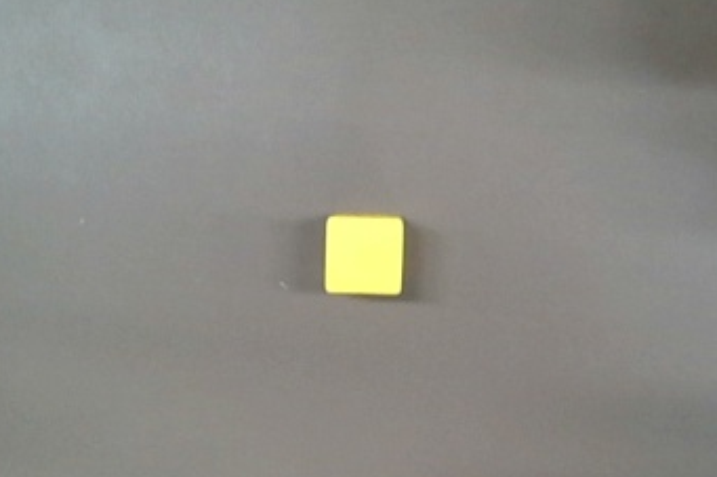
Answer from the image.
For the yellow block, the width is 49 millimetres.
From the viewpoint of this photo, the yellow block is 525 millimetres away.
